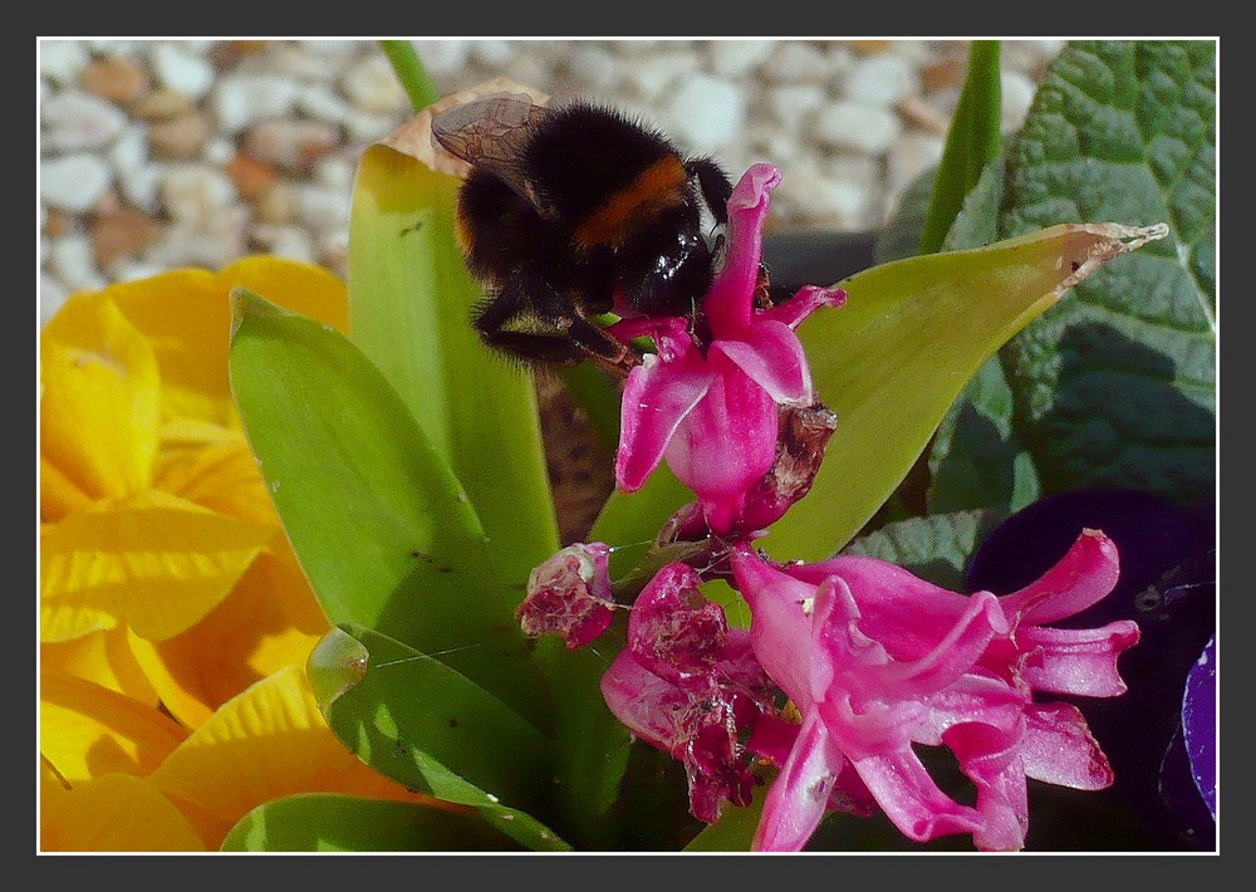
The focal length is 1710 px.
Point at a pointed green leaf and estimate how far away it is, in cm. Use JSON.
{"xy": [446, 351], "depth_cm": 17.3}
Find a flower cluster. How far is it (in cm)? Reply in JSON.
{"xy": [822, 617], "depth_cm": 12.5}
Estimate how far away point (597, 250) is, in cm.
14.7
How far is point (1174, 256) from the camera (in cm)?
18.2
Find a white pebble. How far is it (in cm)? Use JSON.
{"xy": [857, 127], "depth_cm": 27.2}
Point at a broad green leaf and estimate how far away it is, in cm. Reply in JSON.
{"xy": [1138, 304], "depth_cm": 18.3}
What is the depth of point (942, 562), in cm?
17.2
